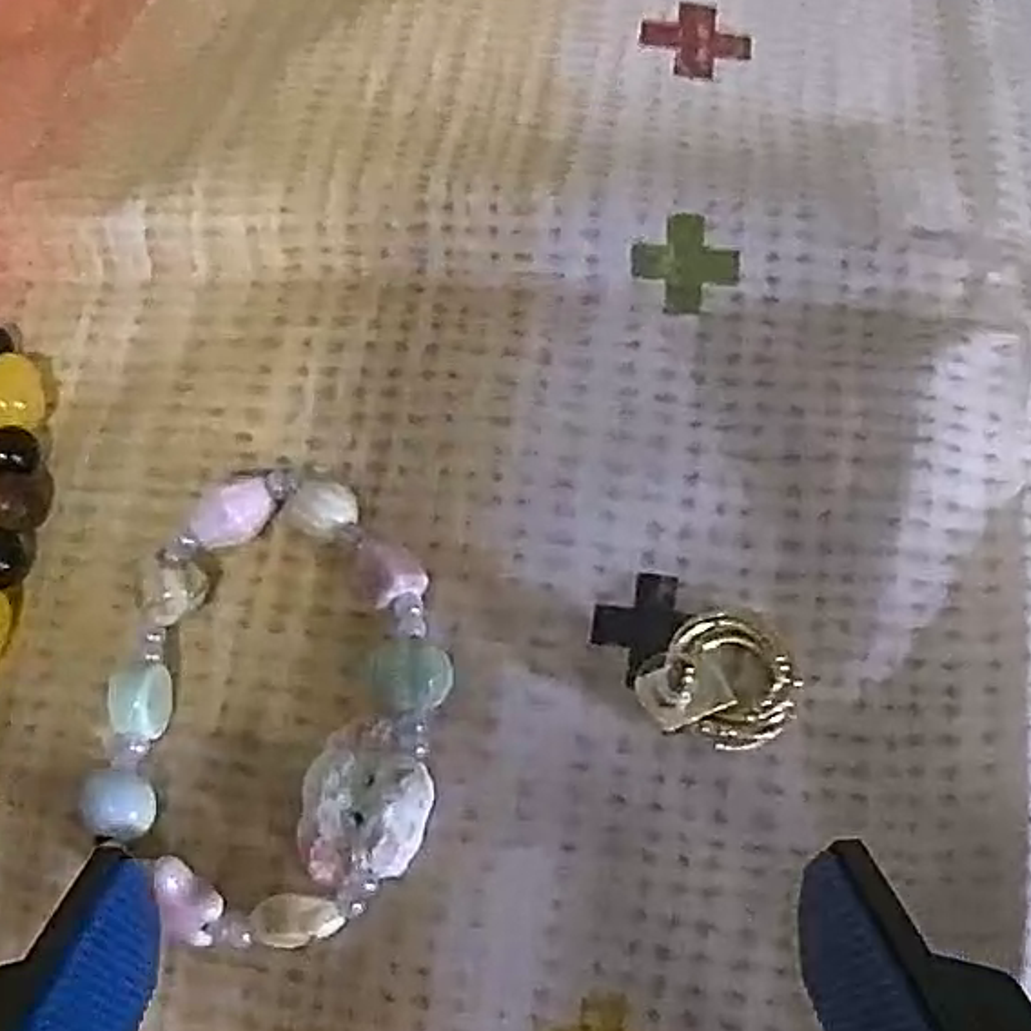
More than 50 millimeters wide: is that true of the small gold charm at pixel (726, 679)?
nope
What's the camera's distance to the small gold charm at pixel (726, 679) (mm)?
That's 146 millimeters.
